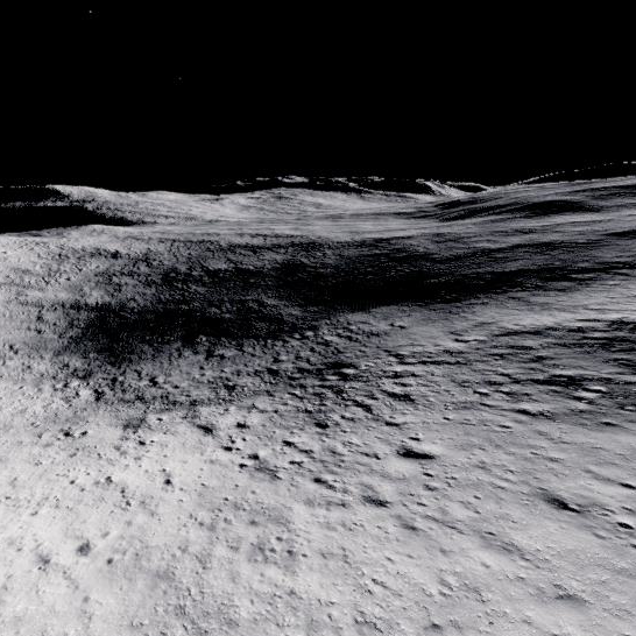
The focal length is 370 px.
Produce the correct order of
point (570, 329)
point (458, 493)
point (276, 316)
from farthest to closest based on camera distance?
1. point (276, 316)
2. point (570, 329)
3. point (458, 493)

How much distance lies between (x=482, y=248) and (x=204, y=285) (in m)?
44.5

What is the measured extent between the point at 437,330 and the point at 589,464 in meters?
19.7

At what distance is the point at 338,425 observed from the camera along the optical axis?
18.4 m

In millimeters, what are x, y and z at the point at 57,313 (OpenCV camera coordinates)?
(-36432, -639, 51736)

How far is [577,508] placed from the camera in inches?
405

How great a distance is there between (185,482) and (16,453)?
12955 mm

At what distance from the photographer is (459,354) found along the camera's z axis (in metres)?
25.1

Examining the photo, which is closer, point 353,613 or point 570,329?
point 353,613

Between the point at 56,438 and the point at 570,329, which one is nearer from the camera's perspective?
the point at 56,438

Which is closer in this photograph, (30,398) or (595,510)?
(595,510)

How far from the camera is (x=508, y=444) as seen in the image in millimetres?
13961

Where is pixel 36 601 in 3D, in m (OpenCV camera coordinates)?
(-6.81, 6.84, 9.29)

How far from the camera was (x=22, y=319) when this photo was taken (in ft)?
161

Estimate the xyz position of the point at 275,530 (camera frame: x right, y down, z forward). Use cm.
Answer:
(-125, 621, 1125)

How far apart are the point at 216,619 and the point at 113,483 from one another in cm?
976

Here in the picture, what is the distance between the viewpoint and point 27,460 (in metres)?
19.7

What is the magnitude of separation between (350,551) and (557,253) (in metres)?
49.1

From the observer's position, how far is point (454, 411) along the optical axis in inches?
687

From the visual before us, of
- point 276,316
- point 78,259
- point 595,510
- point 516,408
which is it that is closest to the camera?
point 595,510

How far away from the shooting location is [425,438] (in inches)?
611

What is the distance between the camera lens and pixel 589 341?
73.7ft

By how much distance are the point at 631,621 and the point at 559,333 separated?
68.2ft
